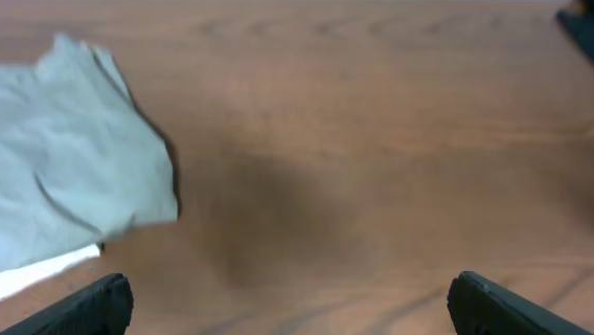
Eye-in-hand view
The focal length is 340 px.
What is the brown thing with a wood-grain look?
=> A wooden tabletop or floor
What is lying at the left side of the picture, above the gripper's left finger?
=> A pale blue-grey folded cloth
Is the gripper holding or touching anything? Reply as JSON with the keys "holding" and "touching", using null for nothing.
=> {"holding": null, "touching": null}
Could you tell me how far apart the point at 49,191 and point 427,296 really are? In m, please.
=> 0.406m
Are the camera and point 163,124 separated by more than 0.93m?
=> No
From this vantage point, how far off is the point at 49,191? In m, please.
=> 0.321m
